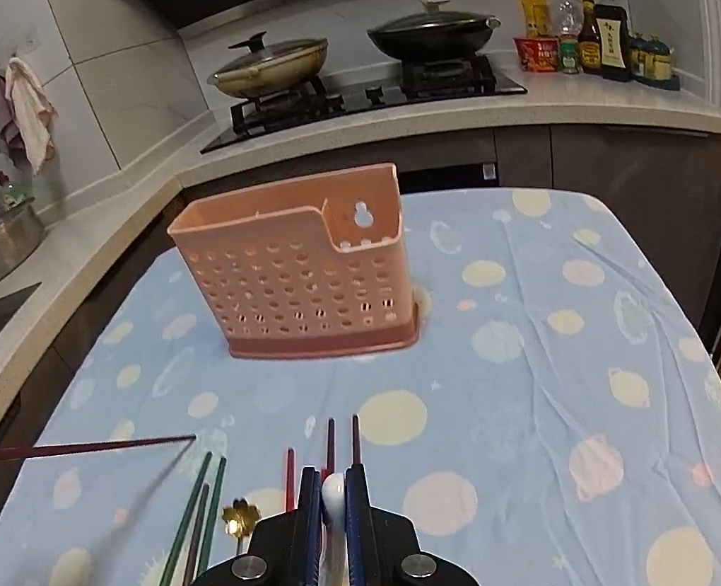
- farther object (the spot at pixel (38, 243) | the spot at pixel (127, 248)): The spot at pixel (38, 243)
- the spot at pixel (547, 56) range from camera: 103 cm
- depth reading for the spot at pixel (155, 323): 51 cm
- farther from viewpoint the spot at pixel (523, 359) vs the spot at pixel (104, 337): The spot at pixel (104, 337)
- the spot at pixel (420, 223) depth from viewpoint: 55 cm
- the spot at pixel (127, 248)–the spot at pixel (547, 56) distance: 116 cm
